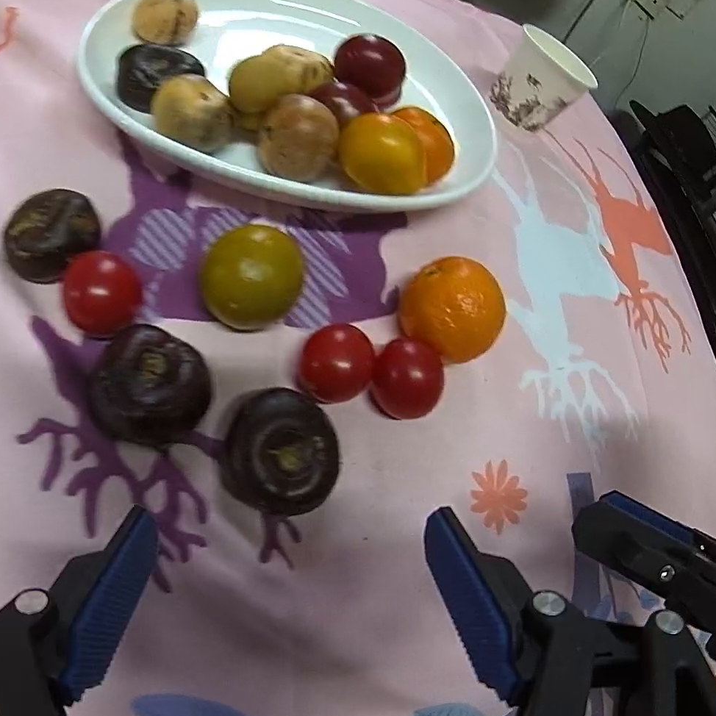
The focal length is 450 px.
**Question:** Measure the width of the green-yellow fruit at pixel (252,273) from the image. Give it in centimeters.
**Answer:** About 3.8 cm.

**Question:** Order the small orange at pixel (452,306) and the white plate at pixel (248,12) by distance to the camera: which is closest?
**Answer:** The small orange.

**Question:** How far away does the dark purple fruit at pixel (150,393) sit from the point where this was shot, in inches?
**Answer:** About 5.6 in.

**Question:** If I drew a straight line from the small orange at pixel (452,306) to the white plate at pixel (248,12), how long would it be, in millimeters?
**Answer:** About 271 mm.

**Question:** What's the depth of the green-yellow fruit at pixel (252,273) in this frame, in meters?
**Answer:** About 0.154 m.

